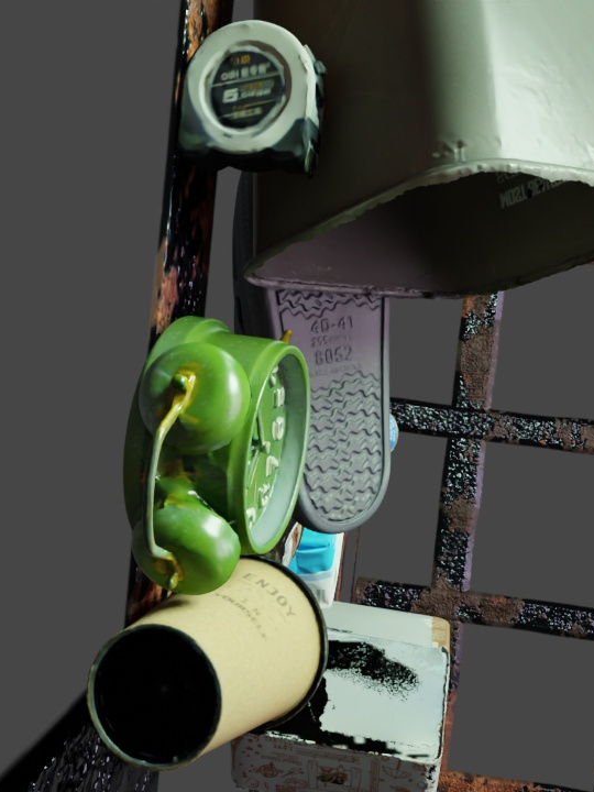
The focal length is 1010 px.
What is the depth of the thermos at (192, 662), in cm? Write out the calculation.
Opposite edges: (97, 732), (321, 607)
True span across the line of sight: about 12.3 cm
Apparent span = sqrt((321 - 97)^2 + (732 - 607)^2) = 257 px
Depth = focal length * true span / apparent span = 1010 * 12.3 / 257 = 48.3 cm
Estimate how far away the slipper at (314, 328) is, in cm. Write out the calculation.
Opposite edges: (241, 175), (341, 533)
True span across the line of sight: about 23.7 cm
Apparent span = sqrt((341 - 241)^2 + (533 - 175)^2) = 372 px
Depth = focal length * true span / apparent span = 1010 * 23.7 / 372 = 64.3 cm
